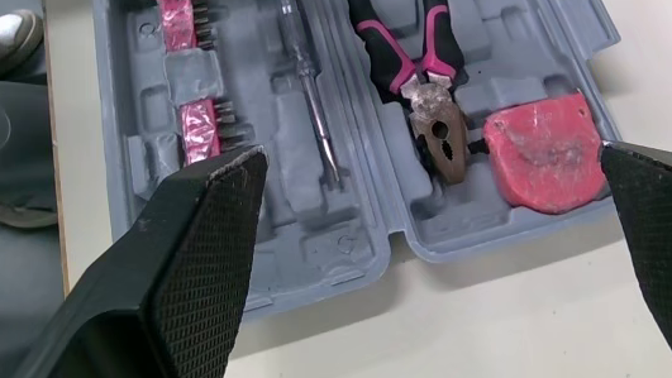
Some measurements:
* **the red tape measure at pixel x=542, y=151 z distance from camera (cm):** 24
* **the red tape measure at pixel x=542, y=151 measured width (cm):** 6
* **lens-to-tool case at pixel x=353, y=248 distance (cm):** 23
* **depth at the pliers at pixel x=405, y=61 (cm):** 26
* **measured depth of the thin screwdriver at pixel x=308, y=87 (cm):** 26
